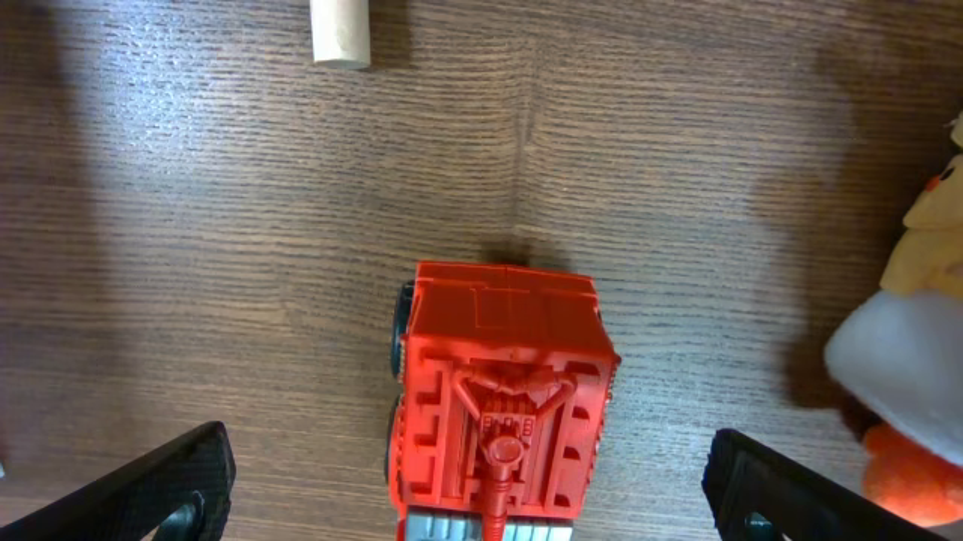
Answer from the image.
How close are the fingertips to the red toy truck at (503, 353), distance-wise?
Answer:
19 millimetres
